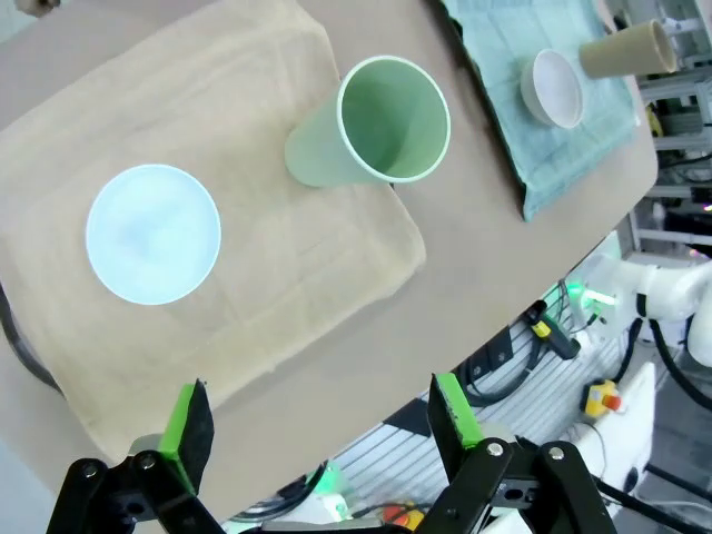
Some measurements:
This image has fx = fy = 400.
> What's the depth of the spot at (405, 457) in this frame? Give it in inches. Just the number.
26.7
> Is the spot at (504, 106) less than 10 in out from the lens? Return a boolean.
false
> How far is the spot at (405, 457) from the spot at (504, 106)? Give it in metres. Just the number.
0.597
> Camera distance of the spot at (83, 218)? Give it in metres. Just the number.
0.318
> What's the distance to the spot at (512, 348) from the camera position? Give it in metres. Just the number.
0.725
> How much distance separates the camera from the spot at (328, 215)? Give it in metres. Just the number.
0.410
